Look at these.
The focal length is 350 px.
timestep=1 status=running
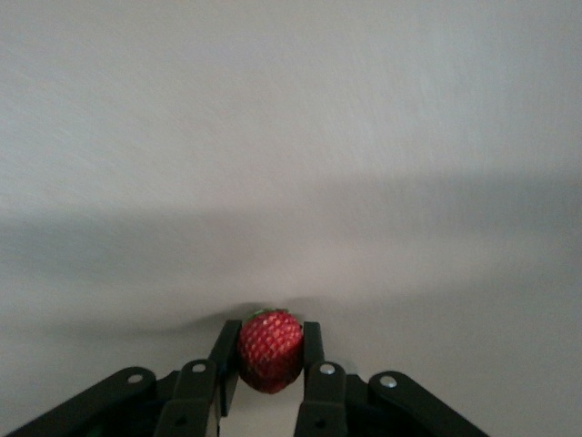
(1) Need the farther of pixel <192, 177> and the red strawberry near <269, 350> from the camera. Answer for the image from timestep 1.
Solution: Pixel <192, 177>.
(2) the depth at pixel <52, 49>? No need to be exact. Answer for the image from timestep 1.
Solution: Around 15 cm.
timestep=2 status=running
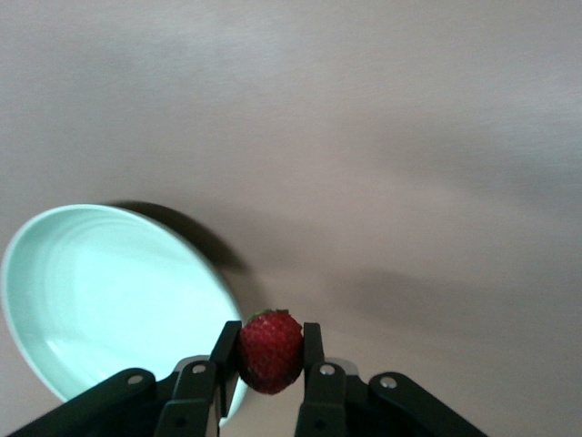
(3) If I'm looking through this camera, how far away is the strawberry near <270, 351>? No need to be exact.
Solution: Around 13 cm.
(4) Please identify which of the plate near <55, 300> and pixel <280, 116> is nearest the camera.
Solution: Pixel <280, 116>.
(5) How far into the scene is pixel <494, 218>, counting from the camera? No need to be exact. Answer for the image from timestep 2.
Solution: Around 20 cm.
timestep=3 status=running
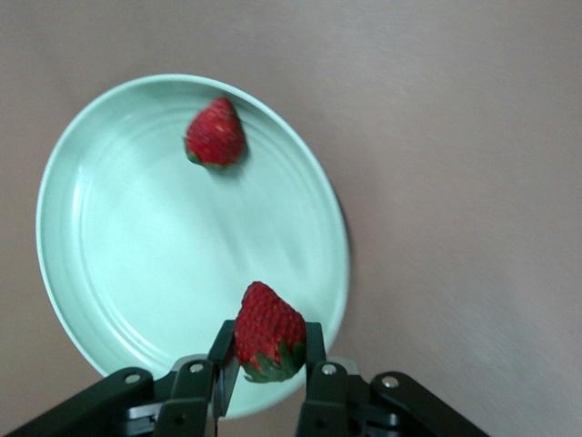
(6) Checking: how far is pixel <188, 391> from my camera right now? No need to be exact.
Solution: Around 11 cm.
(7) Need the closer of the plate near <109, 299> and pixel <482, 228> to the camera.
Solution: Pixel <482, 228>.
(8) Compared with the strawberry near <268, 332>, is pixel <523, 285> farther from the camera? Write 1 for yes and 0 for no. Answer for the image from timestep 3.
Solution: 1
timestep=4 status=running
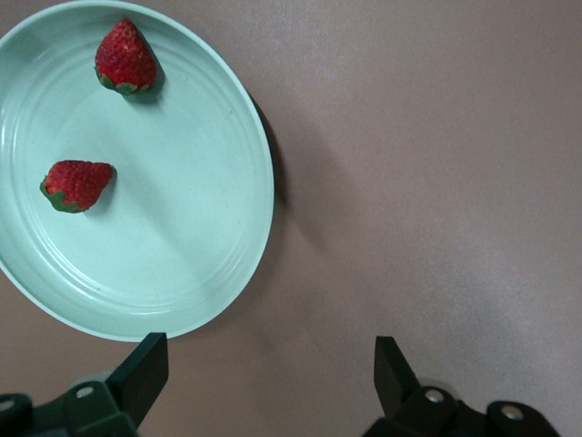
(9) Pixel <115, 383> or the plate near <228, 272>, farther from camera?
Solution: The plate near <228, 272>.
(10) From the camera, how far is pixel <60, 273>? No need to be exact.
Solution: Around 24 cm.
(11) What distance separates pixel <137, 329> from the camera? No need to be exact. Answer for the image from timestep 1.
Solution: Around 17 cm.
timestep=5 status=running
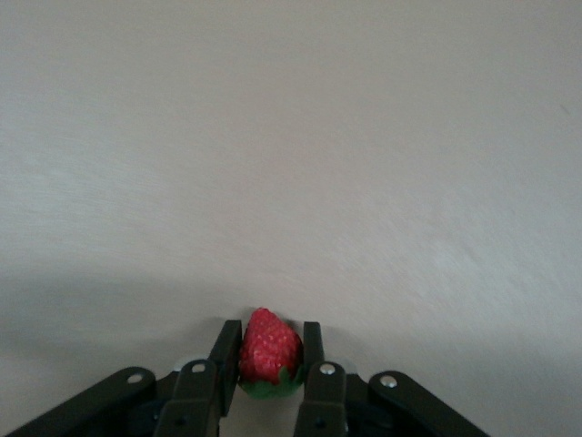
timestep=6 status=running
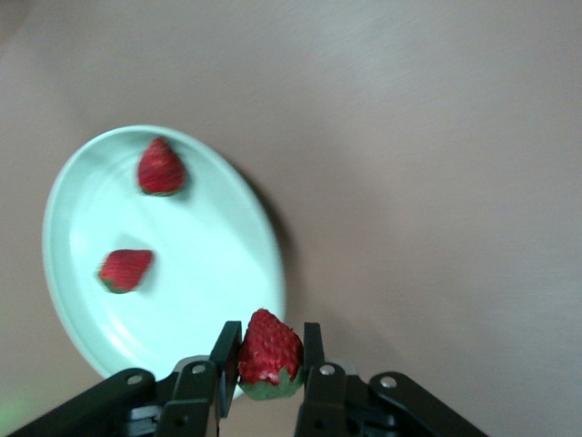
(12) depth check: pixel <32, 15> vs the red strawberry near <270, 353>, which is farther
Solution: Pixel <32, 15>.
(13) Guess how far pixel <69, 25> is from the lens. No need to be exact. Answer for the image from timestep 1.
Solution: Around 15 cm.
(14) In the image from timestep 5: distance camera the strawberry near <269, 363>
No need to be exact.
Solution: Around 14 cm.
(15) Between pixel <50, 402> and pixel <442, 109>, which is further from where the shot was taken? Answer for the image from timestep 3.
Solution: Pixel <50, 402>.
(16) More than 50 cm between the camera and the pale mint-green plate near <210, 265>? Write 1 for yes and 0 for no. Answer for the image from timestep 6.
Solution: 0
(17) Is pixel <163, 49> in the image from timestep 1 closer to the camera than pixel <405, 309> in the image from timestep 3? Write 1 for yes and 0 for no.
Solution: 1
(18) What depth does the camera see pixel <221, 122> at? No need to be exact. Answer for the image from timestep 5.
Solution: Around 18 cm.
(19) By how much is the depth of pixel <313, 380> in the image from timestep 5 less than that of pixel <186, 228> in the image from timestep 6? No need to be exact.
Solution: 14 cm.
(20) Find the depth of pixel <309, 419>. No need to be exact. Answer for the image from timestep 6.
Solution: Around 9 cm.
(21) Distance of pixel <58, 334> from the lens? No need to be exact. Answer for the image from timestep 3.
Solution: Around 27 cm.
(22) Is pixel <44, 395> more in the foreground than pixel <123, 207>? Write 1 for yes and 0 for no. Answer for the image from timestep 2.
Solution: 0
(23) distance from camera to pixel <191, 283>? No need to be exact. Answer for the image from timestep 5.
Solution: Around 17 cm.
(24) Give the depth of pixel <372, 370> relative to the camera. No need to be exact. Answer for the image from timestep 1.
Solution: Around 18 cm.
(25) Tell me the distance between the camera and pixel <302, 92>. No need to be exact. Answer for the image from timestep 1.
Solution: Around 16 cm.
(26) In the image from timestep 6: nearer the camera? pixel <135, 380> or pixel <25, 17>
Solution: Pixel <135, 380>.
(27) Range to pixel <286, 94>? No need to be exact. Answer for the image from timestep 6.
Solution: Around 21 cm.
